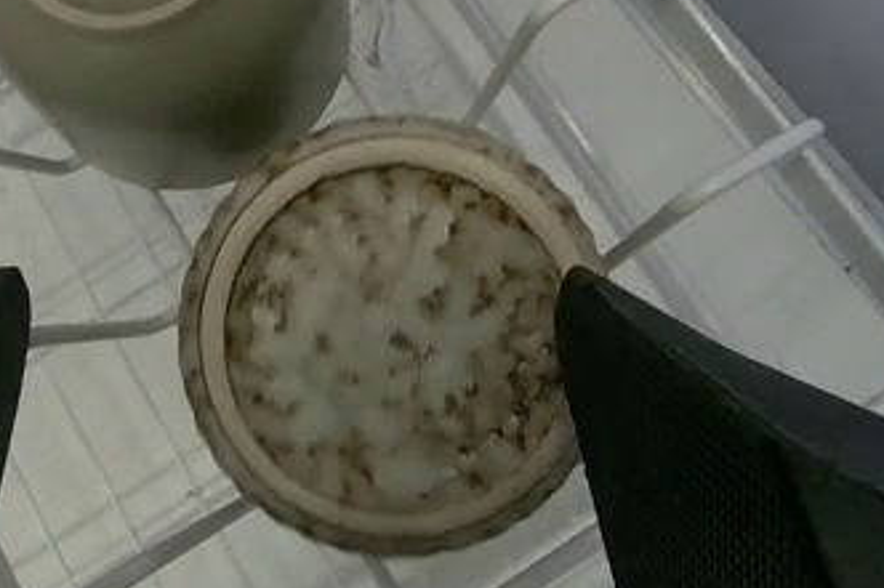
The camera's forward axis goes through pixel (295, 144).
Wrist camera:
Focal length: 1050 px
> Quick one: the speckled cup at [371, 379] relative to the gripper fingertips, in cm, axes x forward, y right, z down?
(-0.4, 1.2, 1.5)
